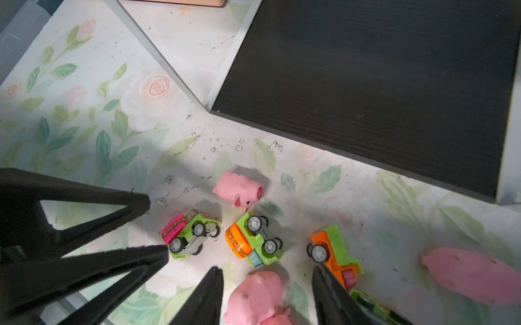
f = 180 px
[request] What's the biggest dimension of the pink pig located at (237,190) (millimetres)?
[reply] approx. 42 mm
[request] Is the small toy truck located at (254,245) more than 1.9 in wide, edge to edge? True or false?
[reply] false
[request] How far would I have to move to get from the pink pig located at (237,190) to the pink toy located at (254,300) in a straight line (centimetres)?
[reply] approx. 8.5 cm
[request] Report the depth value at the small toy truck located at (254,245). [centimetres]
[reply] approx. 15.8 cm
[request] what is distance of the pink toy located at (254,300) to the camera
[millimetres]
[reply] approx. 145 mm
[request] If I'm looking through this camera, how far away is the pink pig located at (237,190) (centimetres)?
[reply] approx. 17.1 cm
